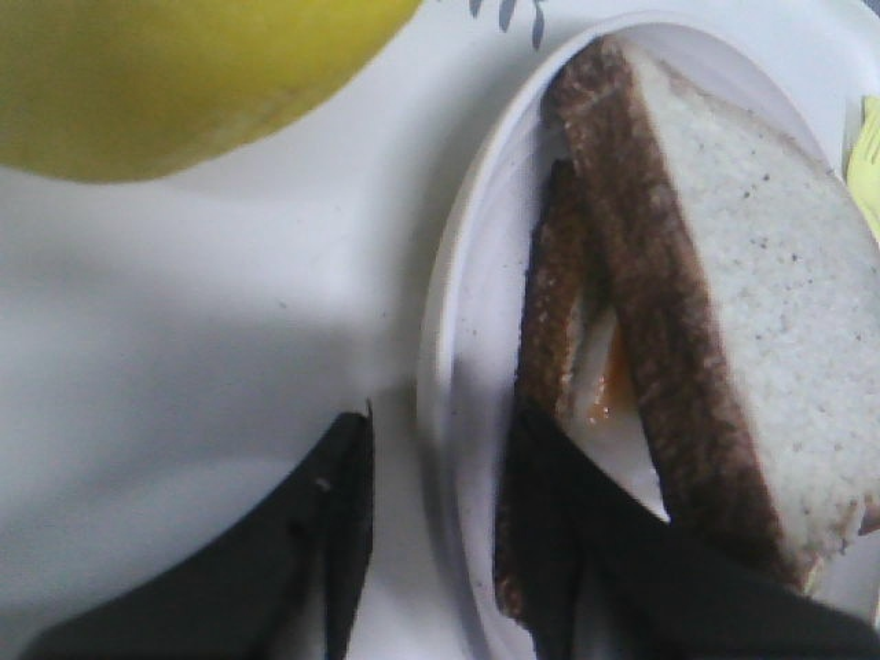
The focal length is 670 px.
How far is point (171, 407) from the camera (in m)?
0.12
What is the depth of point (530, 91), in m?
0.14
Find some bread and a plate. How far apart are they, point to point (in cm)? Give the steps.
Bread: at (737, 253), depth: about 14.2 cm
Plate: at (475, 299), depth: about 15.5 cm
Gap across the image: about 5.5 cm
Depth gap = 15.5 - 14.2 = 1.3 cm
Straight-line distance = sqrt(gap across the image^2 + depth gap^2) = sqrt(5.5^2 + 1.3^2) = 5.7 cm
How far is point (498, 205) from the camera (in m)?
0.16
